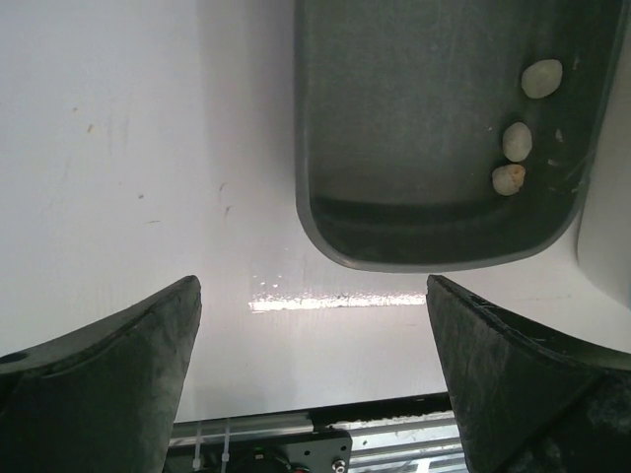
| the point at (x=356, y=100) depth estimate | 31.6 cm |
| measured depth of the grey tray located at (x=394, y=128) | 33.1 cm |
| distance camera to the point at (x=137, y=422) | 9.6 cm |
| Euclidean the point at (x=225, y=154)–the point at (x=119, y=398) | 24.0 cm |
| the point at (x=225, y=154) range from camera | 30.3 cm |
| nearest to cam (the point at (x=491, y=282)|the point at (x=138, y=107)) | the point at (x=138, y=107) |
